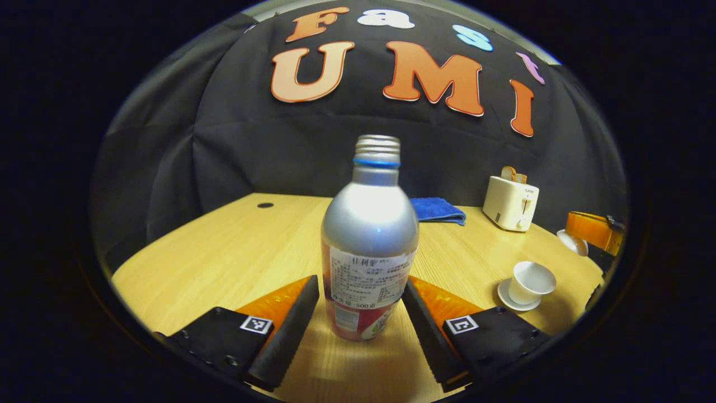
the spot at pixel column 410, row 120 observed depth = 46 centimeters
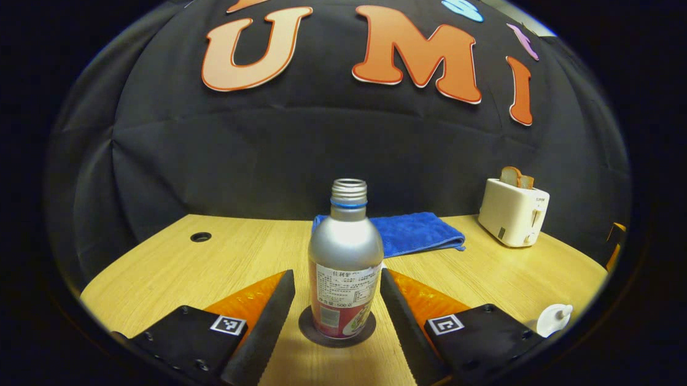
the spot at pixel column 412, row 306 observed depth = 9 centimeters
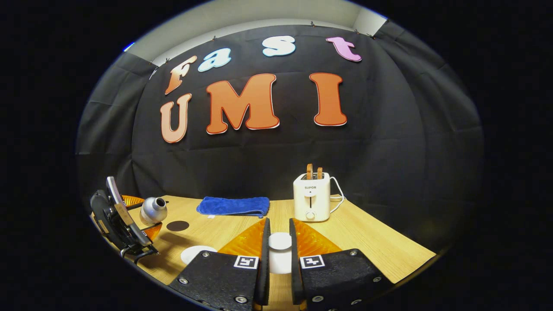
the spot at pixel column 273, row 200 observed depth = 68 centimeters
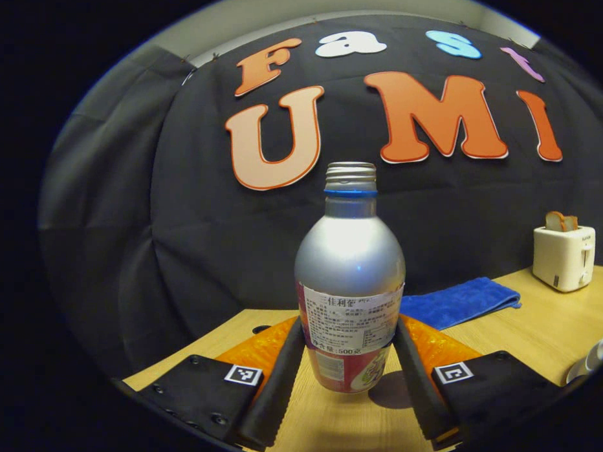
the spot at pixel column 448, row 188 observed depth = 38 centimeters
